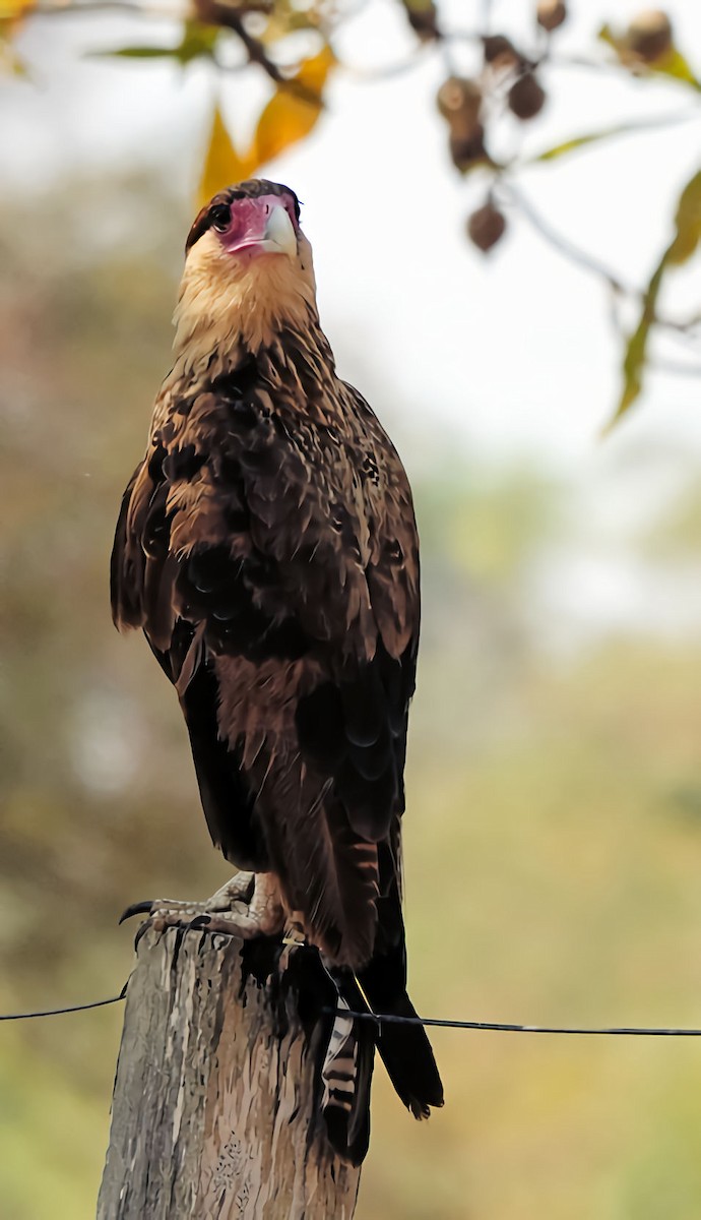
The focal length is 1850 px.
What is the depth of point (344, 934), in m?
1.04
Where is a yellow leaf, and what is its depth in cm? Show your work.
Location: (292, 110)
Edges: (255, 166), (330, 49)
Size in pixels = √((330 − 255)² + (166 − 49)²) = 139 px
Actual size ≈ 7.7 cm
Distance = focal length × actual size / size in pixels = 1850 × 7.7 / 139 = 102.5 cm
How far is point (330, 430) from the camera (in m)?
1.13
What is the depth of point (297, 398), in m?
1.13
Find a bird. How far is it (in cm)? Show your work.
Location: (287, 624)
Edges: (220, 193), (360, 1159)
Size in pixels = √((360 − 220)² + (1159 − 193)²) = 976 px
Actual size ≈ 56.9 cm
Distance = focal length × actual size / size in pixels = 1850 × 56.9 / 976 = 107.9 cm
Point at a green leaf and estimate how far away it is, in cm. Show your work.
Location: (181, 53)
Edges: (91, 55), (218, 36)
Size in pixels = √((218 − 91)² + (55 − 36)²) = 128 px
Actual size ≈ 6.1 cm
Distance = focal length × actual size / size in pixels = 1850 × 6.1 / 128 = 88.2 cm
